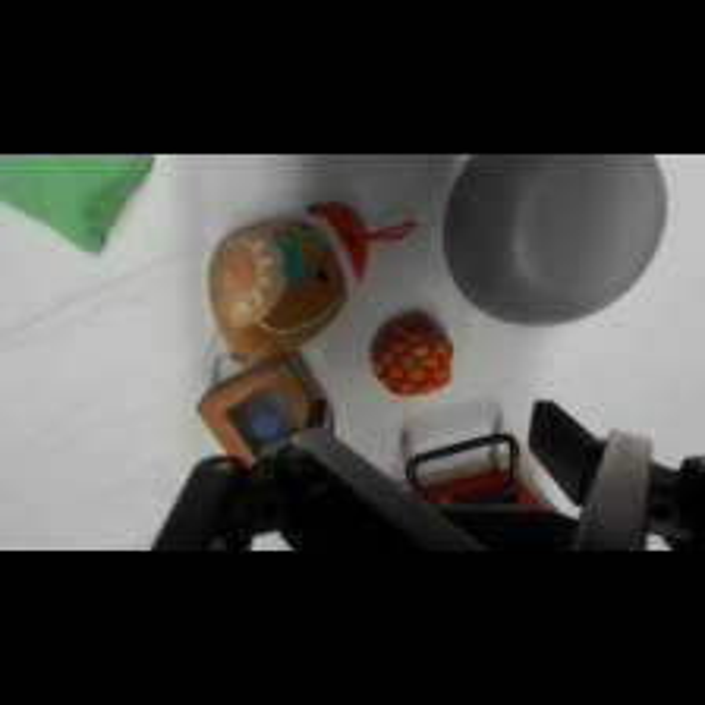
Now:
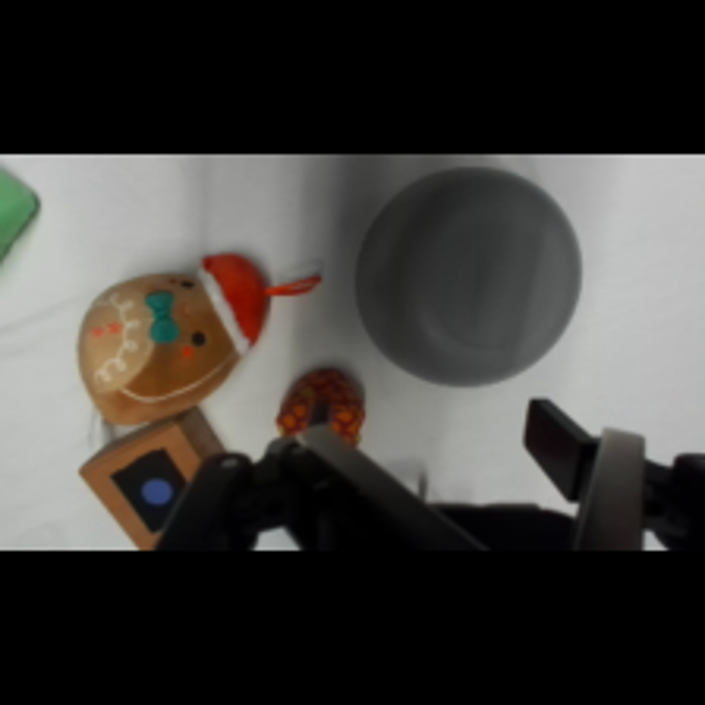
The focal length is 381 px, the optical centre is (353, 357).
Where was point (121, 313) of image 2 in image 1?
[254, 252]
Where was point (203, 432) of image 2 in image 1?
[302, 373]
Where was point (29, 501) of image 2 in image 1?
[141, 442]
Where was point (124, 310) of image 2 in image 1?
[257, 249]
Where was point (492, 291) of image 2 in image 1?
[587, 227]
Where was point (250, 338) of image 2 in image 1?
[358, 278]
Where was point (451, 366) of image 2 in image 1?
[543, 301]
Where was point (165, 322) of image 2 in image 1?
[293, 260]
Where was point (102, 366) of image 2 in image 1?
[241, 300]
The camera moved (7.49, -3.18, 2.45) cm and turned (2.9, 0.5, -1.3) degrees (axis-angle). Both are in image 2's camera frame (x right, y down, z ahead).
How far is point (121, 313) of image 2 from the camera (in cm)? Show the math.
In image 1: (254, 252)
Lens distortion: small
Without the rotation = (254, 252) rotated by (-2.9, -0.5, 1.3) degrees = (254, 270)
Shift in x = 254 - 121 = 133 px
Pixels from centre = 254 - 353 = -99 px
Depth = (focal length × move right - pixels from centre × move ahead) / shift = (381 × 7.49 - (-99) × 2.45) / 133 = (2853.69 - (-242.55)) / 133 = 3096.24 / 133 = 23.3 cm
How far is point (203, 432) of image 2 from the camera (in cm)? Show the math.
In image 1: (302, 373)
Lens distortion: small
Without the rotation = (302, 373) rotated by (-2.9, -0.5, 1.3) degrees = (298, 391)
Shift in x = 298 - 203 = 95 px
Pixels from centre = 298 - 353 = -55 px
Depth = (focal length × move right - pixels from centre × move ahead) / shift = (381 × 7.49 - (-55) × 2.45) / 95 = (2853.69 - (-134.75)) / 95 = 2988.44 / 95 = 31.5 cm
